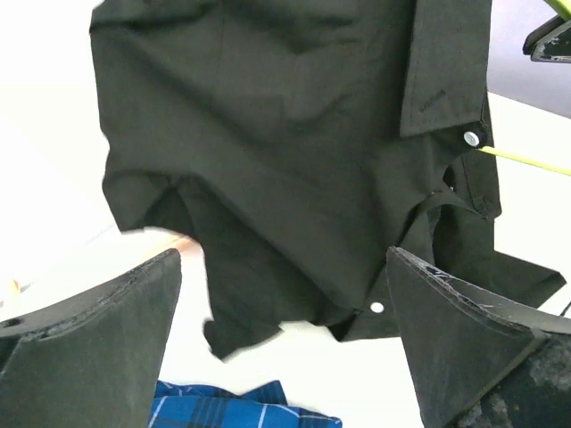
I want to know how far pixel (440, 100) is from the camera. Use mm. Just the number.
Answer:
212
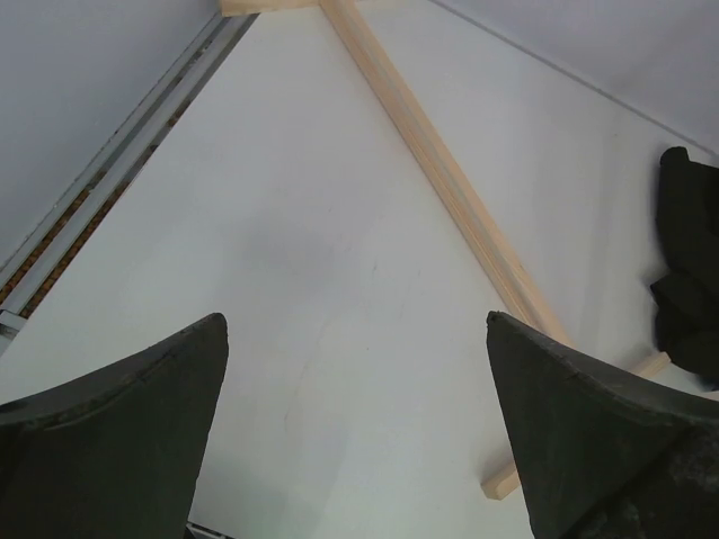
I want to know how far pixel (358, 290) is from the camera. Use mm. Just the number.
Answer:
434
